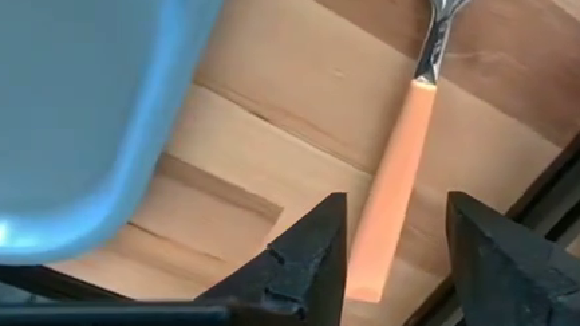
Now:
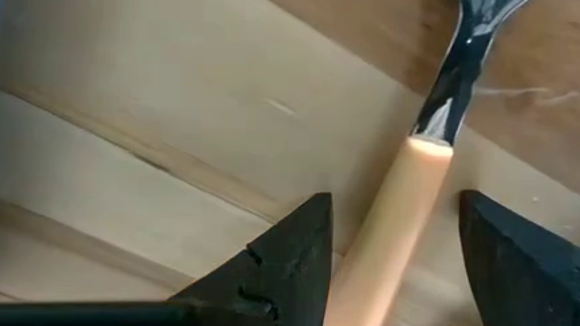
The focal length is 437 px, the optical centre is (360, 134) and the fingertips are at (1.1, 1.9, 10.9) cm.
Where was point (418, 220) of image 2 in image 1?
[420, 139]
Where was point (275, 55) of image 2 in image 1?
[336, 43]
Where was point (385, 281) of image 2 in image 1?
[399, 198]
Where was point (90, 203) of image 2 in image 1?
[217, 149]
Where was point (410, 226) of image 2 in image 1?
[415, 147]
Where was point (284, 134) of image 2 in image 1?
[340, 90]
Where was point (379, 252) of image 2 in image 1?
[395, 175]
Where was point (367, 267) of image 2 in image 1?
[387, 189]
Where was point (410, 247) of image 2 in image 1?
[416, 163]
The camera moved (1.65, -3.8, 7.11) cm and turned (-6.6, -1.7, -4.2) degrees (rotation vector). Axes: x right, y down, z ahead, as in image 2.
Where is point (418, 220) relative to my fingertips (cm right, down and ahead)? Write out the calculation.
Match in image 1: (420, 139)
Lens distortion: small
Without the rotation = (420, 139) rotated by (6.6, 1.7, 4.2) degrees = (435, 93)
Shift in y = 93 - 220 = -127 px
Pixels from centre = 93 - 134 = -41 px
Depth = (focal length * move down - pixels from centre * move ahead) / shift = (437 * (-3.8) - (-41) * 7.11) / (-127) = (-1660.6 - (-291.51)) / (-127) = -1369.09 / (-127) = 10.8 cm
Right of the camera = (x - centre x) * depth / focal length = (418 - 360) * 10.8 / 437 = 1.4 cm
Down from the camera = (y - centre y) * depth / focal length = (220 - 134) * 10.8 / 437 = 2.1 cm
Offset = (right, down, depth) - fingertips = (1.4, 2.1, 10.8) - (1.1, 1.9, 10.9) = (0.3, 0.2, -0.1) cm
Between the fingers? yes
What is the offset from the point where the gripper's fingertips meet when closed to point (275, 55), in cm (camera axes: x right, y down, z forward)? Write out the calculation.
Match in image 1: (336, 43)
Lens distortion: small
Without the rotation = (336, 43) rotated by (6.6, 1.7, 4.2) degrees = (357, -12)
Shift in x = 357 - 275 = 82 px
Pixels from centre = 357 - 360 = -3 px
Depth = (focal length * move right - pixels from centre * move ahead) / shift = (437 * 1.65 - (-3) * 7.11) / 82 = (721.05 - (-21.33)) / 82 = 742.38 / 82 = 9.1 cm
Right of the camera = (x - centre x) * depth / focal length = (275 - 360) * 9.1 / 437 = -1.8 cm
Down from the camera = (y - centre y) * depth / focal length = (55 - 134) * 9.1 / 437 = -1.6 cm
Offset = (right, down, depth) - fingertips = (-1.8, -1.6, 9.1) - (1.1, 1.9, 10.9) = (-2.9, -3.5, -1.8) cm
Between the fingers? no
